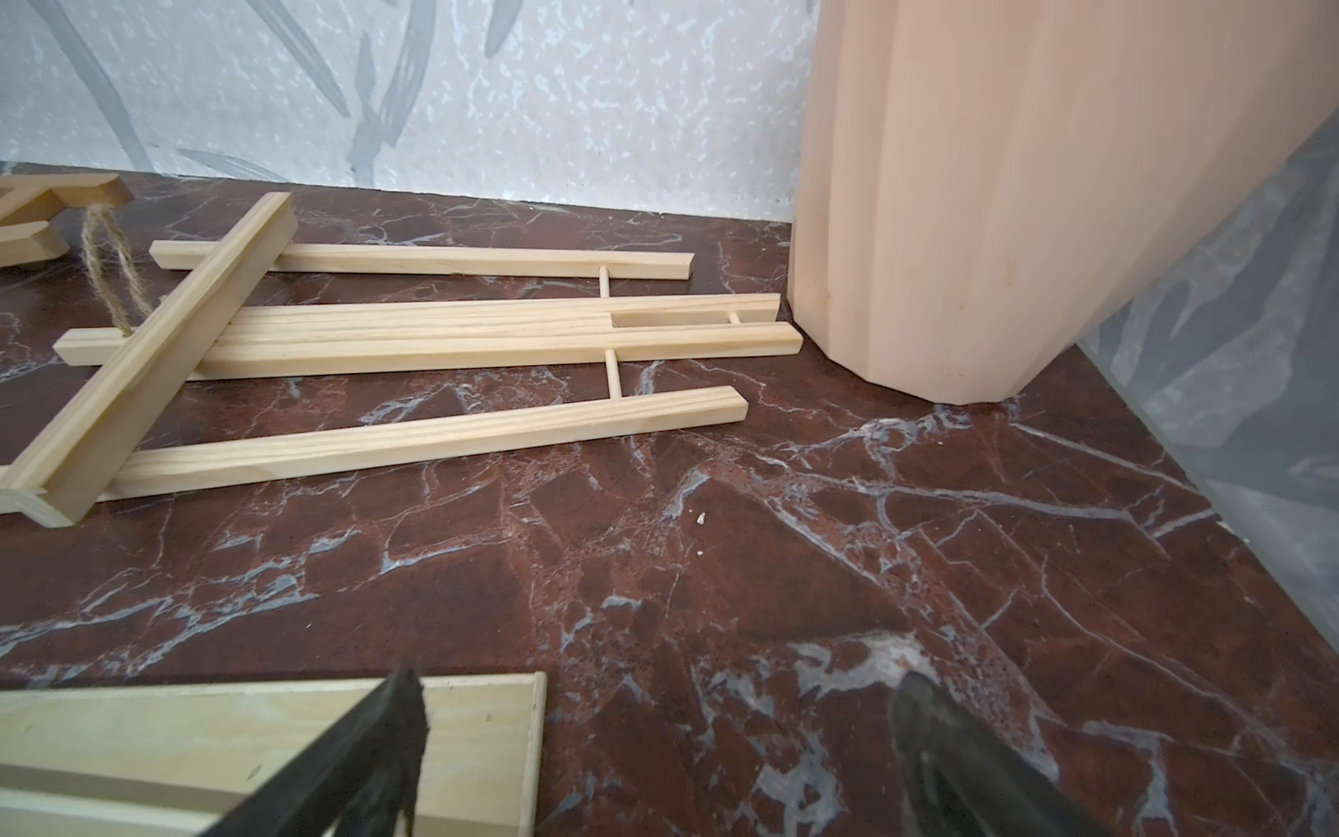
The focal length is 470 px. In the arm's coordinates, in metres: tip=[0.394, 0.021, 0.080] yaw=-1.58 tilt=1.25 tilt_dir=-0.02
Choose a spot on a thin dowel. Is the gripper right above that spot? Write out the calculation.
Thin dowel: at (611, 356)
Spot straight below the gripper: (648, 773)
Error right in the image ≈ -0.025 m
Error up in the image ≈ 0.177 m
Image right, in the arm's axes = (cos(yaw), sin(yaw)) = (cos(-1.58), sin(-1.58)) = (-0.009, -1.000)
Image up, in the arm's axes = (-sin(yaw), cos(yaw)) = (1.000, -0.009)
Move = error right · image right + error up · image up = -0.025 · (-0.009, -1.000) + 0.177 · (1.000, -0.009) = (0.177, 0.023) m
New position = tip + move = (0.394, 0.021) + (0.177, 0.023) = (0.571, 0.044) m
Length of the move = √(0.177² + 0.023²) = 0.178 m
Lined up (within 0.02 m)? 0.178 ≥ 0.02, so no
